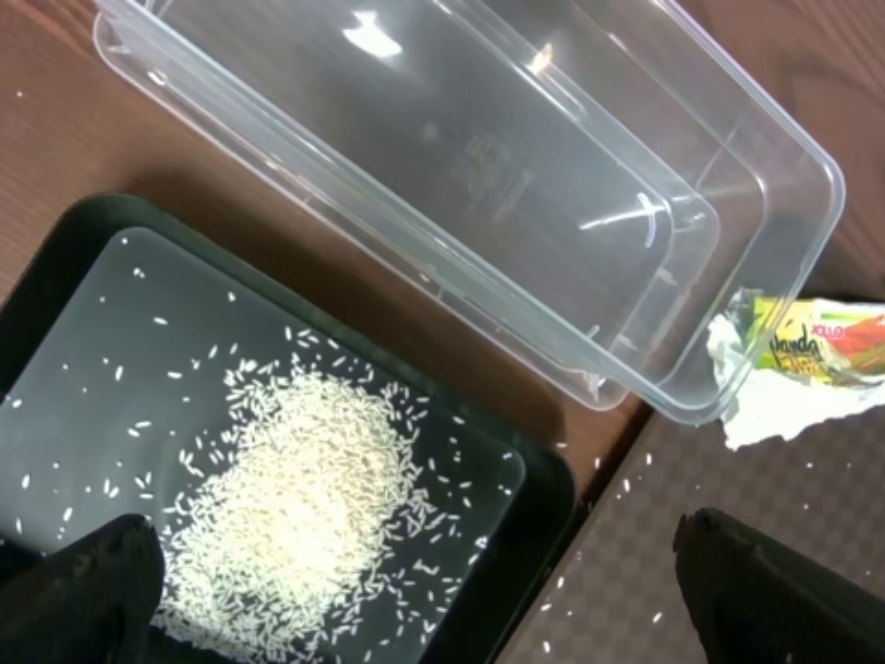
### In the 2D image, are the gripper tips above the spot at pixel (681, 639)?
Yes.

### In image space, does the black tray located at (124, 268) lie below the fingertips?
No.

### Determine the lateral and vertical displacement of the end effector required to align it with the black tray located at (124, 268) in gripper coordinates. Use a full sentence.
It's 0.135 m to the left and 0.024 m down in the gripper's frame.

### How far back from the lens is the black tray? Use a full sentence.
In this image, the depth of the black tray is roughly 0.279 m.

